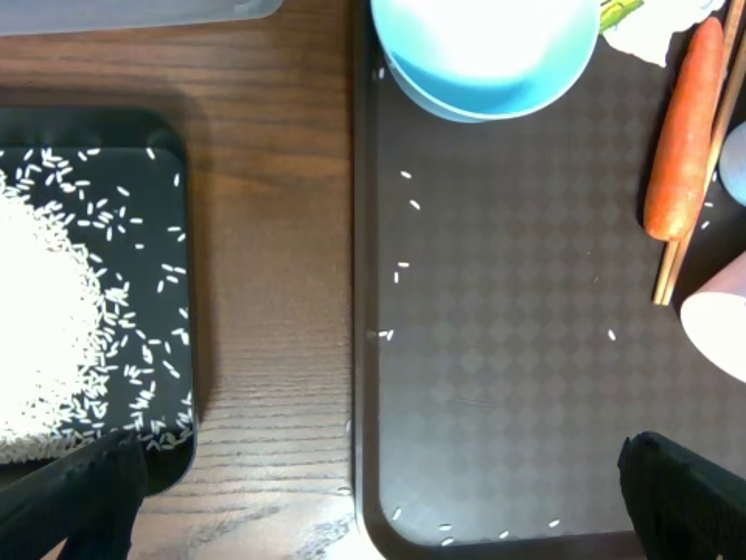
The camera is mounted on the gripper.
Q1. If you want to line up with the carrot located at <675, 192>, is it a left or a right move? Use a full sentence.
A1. To center on the carrot located at <675, 192>, the arm must translate right.

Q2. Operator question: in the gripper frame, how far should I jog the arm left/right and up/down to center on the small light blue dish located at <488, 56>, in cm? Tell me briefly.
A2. You'd move 5.9cm to the right and 6.0cm up.

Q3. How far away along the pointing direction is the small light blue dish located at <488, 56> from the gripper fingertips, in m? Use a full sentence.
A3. For the fingertips to be even with the small light blue dish located at <488, 56>, the arm must advance 0.251m.

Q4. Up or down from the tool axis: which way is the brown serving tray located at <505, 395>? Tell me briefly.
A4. Move the gripper down.

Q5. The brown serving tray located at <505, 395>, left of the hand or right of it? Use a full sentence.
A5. The side of the gripper that the brown serving tray located at <505, 395> is on is the right.

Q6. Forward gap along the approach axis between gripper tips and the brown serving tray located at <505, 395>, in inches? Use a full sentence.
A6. In the gripper's forward direction, the gap from the tips to the brown serving tray located at <505, 395> measures 6.7in.

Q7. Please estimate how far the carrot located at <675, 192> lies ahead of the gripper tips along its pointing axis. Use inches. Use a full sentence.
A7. The approach depth from the fingertips to the carrot located at <675, 192> is about 8.3in.

